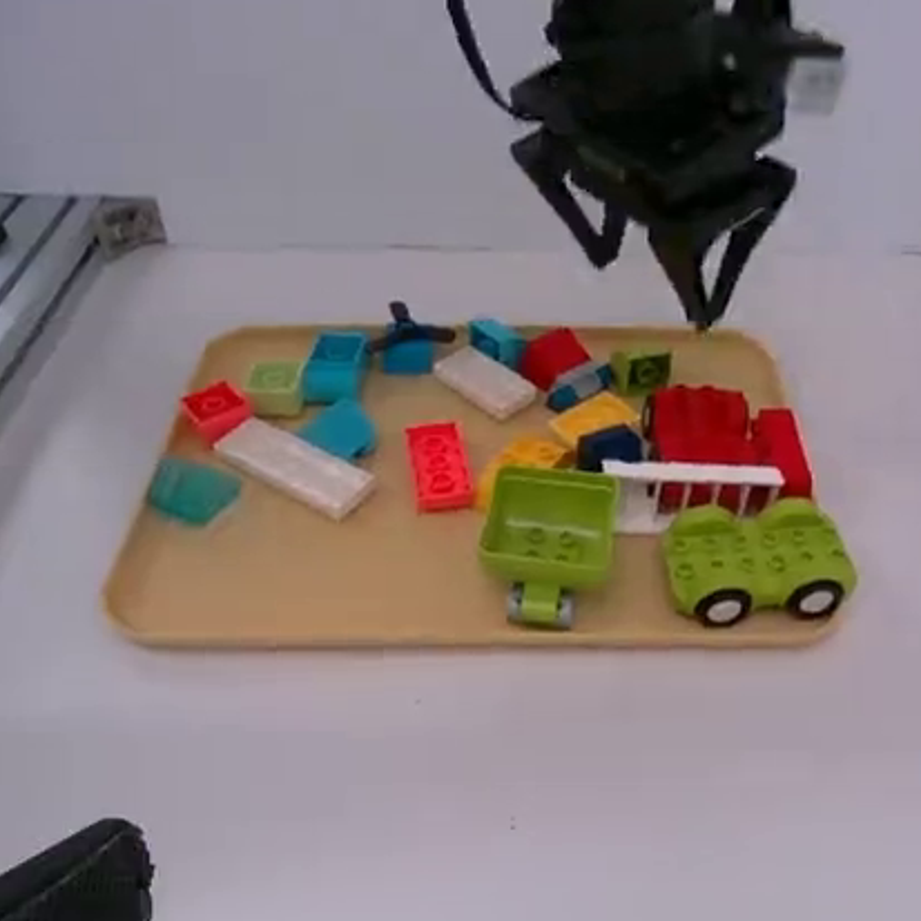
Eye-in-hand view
<question>Is it false that the wooden tray at (277, 574) sits right of the photo's centre?</question>
<answer>Yes</answer>
<question>Suppose a robot must pull the wooden tray at (277, 574), not push it, so it ends up further off-centre in the image. Which side of the wooden tray at (277, 574) should the gripper hold, right or left?</question>
<answer>Left</answer>
